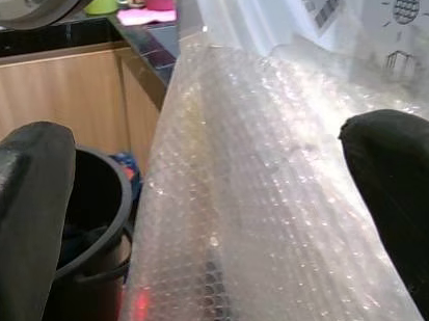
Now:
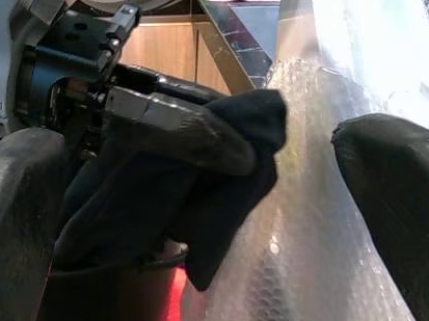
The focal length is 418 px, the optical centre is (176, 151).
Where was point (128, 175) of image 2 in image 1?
hidden
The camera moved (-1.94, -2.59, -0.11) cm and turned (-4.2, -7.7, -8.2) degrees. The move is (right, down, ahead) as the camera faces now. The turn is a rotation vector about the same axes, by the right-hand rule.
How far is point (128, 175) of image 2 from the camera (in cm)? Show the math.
Match in image 1: hidden, so can't triangulate
Depth ≈ 19.3 cm
